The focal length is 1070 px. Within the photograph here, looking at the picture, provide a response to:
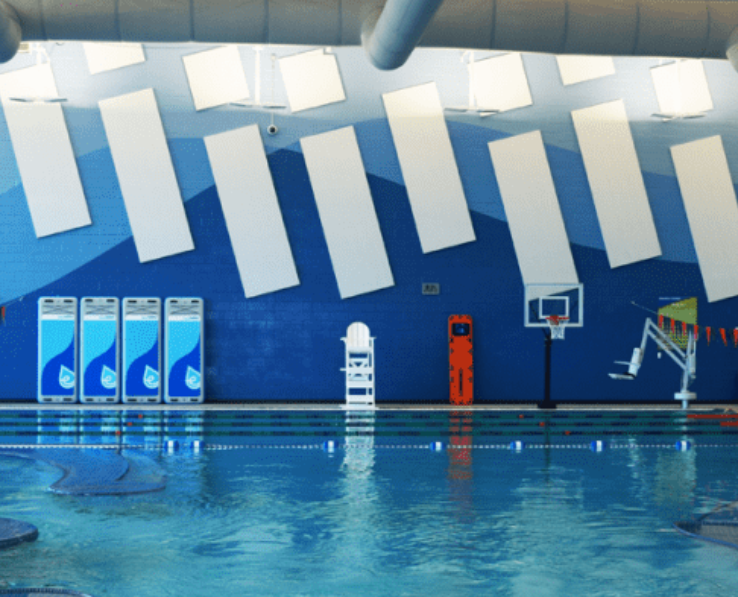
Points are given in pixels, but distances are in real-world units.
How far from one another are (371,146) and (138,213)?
389 cm

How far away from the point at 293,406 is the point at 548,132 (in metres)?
6.15

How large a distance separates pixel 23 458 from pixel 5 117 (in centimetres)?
798

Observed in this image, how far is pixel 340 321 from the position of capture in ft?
57.7

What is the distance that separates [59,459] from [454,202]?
28.5ft

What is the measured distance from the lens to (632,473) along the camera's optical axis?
10.2 metres

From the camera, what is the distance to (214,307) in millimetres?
17467

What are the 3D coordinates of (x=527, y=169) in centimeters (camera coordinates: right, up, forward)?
(262, 212, 1771)

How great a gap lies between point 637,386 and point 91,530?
1254 cm

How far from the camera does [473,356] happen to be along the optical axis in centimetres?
1772

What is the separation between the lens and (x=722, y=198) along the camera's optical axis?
18.0m

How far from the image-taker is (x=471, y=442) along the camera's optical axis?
41.9 feet

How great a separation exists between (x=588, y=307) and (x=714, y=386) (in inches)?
104

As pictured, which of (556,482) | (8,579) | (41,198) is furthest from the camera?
(41,198)

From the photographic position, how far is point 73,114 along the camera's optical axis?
17347 mm

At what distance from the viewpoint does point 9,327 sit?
17.3 m

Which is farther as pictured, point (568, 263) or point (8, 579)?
point (568, 263)

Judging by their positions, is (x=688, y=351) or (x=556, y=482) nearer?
(x=556, y=482)

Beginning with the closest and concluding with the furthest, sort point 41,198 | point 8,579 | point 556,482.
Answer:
point 8,579 → point 556,482 → point 41,198

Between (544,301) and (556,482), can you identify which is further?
(544,301)

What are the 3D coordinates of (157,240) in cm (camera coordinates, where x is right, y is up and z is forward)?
(-339, 92, 1735)

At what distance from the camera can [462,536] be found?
23.0ft

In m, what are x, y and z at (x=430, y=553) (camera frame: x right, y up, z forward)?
(0.38, -1.56, 6.48)
